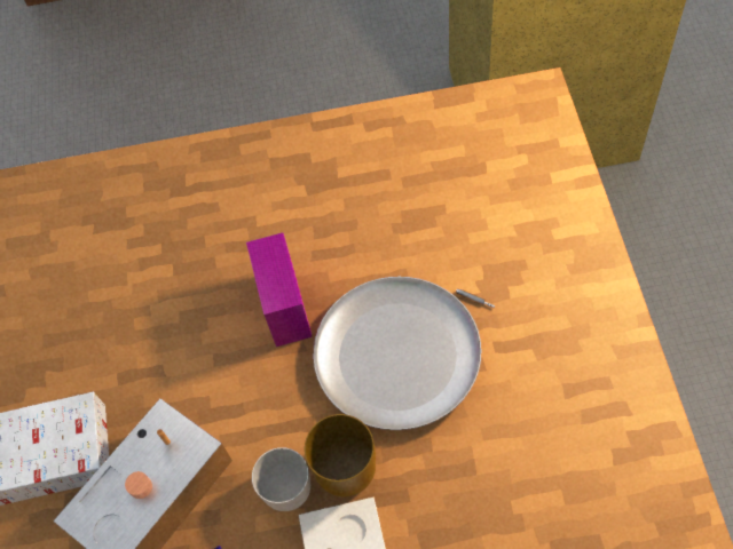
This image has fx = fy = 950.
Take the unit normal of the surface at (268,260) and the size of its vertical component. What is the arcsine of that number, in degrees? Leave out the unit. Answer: 90
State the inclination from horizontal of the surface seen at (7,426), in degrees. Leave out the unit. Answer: 0
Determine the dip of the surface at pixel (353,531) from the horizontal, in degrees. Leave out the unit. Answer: 0
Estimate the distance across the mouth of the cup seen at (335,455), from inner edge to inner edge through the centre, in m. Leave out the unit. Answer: 0.074
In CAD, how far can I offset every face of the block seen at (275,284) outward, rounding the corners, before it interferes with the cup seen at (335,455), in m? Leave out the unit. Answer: 0.134
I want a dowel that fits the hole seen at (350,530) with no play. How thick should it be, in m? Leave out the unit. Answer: 0.036
